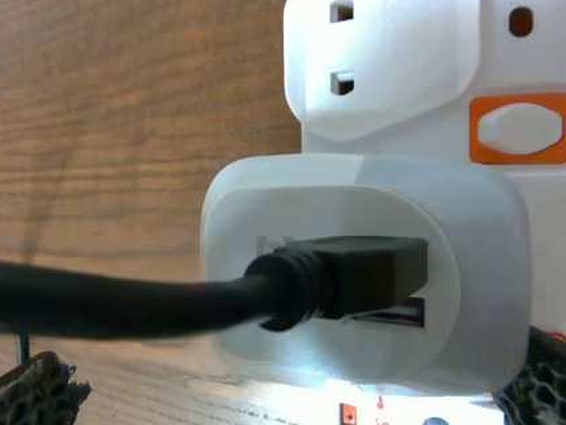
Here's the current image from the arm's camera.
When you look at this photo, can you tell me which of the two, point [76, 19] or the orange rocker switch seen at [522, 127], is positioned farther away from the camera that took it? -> Point [76, 19]
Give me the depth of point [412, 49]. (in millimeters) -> About 105 millimeters
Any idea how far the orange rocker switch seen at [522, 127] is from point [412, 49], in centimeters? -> About 3 centimeters
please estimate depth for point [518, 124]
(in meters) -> About 0.10 meters
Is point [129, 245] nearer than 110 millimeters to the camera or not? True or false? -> False
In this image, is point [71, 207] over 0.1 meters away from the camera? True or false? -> True
